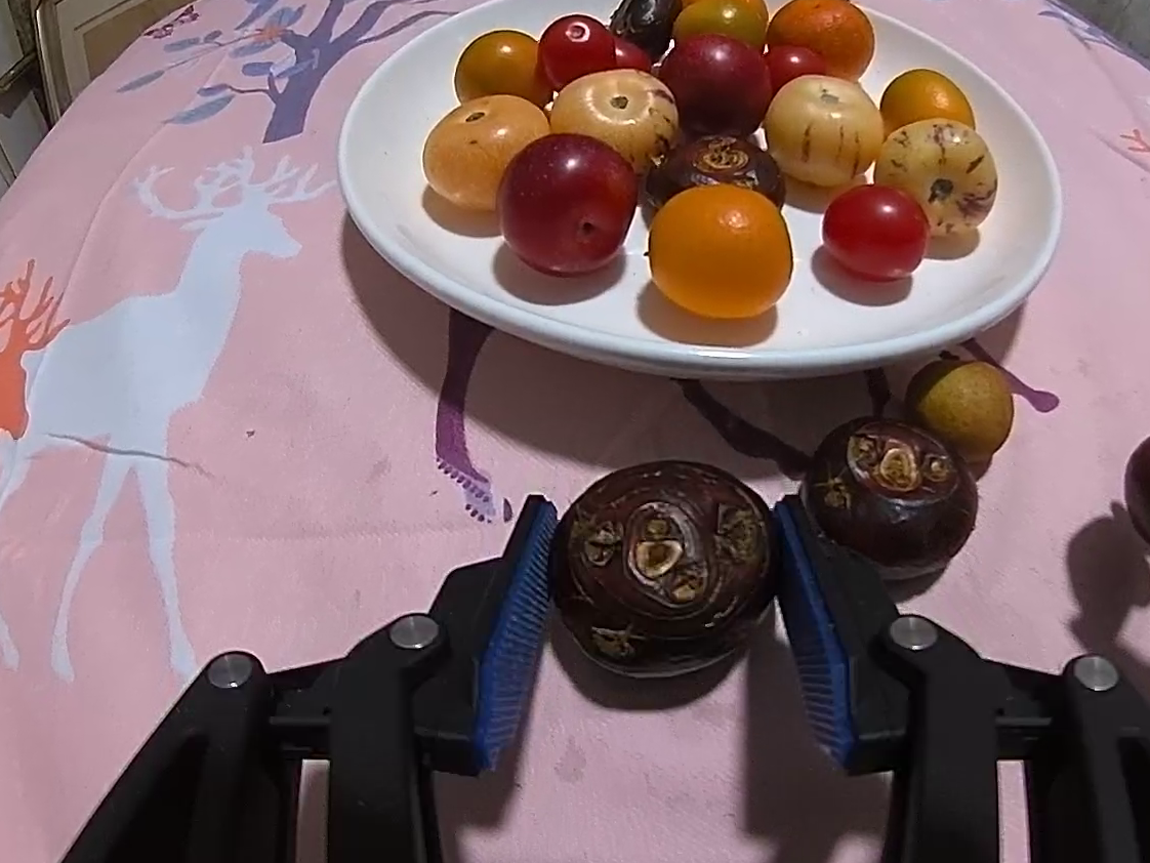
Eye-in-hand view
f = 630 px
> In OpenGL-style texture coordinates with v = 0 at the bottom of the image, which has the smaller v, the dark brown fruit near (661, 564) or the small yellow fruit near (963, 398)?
the dark brown fruit
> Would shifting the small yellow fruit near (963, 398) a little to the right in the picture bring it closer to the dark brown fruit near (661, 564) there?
no
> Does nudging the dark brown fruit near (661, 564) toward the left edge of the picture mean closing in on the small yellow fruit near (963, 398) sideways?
no
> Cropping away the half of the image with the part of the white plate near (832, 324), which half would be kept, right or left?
left
